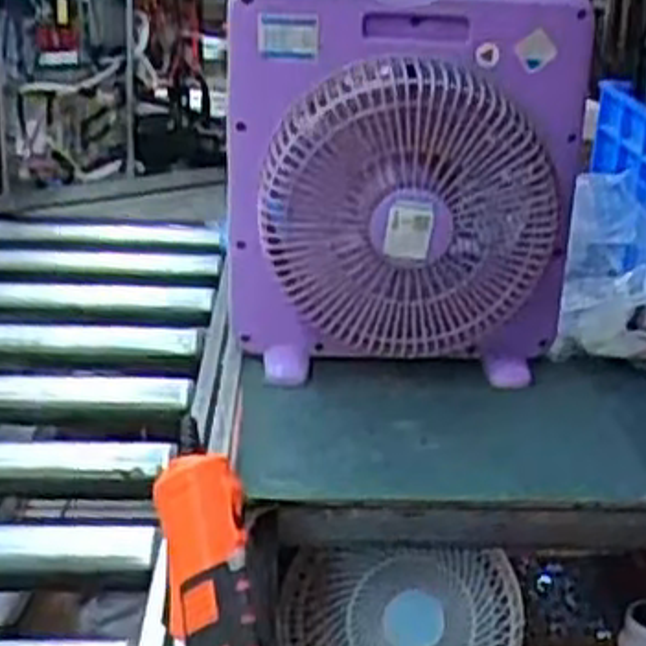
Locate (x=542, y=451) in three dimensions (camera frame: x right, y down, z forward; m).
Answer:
(0.177, 0.104, 0.941)

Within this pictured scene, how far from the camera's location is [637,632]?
3.730 feet

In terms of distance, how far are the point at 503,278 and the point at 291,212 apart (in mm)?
200

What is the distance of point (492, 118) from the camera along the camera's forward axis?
1.001m

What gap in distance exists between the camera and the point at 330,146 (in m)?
0.979

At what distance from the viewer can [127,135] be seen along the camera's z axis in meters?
1.752

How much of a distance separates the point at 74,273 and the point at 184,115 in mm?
420

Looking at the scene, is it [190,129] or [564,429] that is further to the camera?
[190,129]

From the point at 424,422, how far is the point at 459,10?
1.208 ft

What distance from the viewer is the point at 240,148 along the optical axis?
1.049 m

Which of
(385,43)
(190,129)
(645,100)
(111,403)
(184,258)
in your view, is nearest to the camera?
(385,43)

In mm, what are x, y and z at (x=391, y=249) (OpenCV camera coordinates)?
(60, -64, 1028)

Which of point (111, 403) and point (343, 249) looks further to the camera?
point (111, 403)

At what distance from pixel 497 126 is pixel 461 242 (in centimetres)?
10.4

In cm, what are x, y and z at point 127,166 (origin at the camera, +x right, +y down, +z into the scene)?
(-28.4, -22.8, 175.3)

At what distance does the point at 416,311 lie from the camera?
3.420 feet

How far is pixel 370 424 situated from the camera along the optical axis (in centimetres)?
99.4

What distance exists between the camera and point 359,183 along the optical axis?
0.998m

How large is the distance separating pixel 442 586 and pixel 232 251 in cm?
36.1

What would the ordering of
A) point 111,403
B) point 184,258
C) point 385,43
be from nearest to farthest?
point 385,43 < point 111,403 < point 184,258

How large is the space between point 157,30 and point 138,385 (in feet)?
2.513

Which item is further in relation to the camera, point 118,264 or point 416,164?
point 118,264

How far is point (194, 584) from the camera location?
2.199 feet
